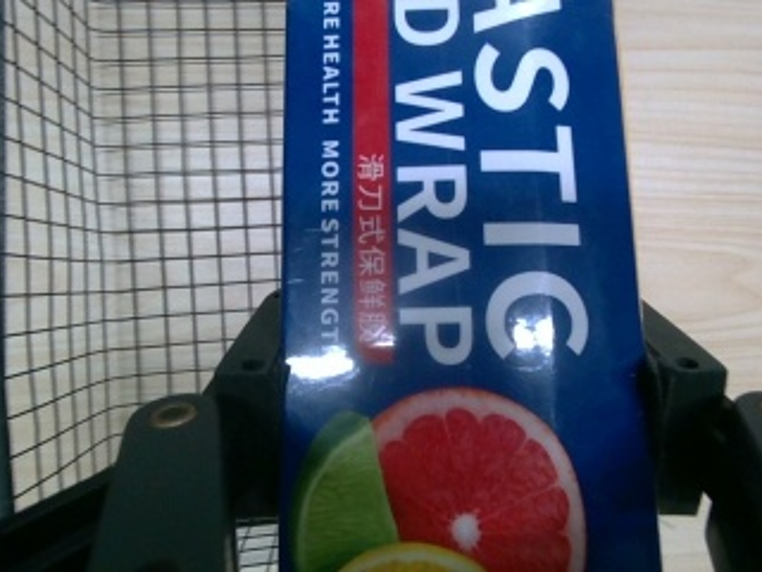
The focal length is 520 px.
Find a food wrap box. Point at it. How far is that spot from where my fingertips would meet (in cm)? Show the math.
Where the fingertips would meet: at (441, 320), depth ≈ 11.4 cm
Food wrap box: at (465, 463), depth ≈ 7.3 cm
Ahead = object depth - fingertip depth = 7.3 - 11.4 = -4.1 cm
Right of the fingertips ≈ 0.0 cm
Down from the fingertips ≈ 1.8 cm
Distance = √(ahead² + right² + down²) = √((-4.1)² + 0.0² + 1.8²) = 4.5 cm
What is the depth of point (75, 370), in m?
0.231
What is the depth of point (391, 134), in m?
0.082
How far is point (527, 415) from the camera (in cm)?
7.5
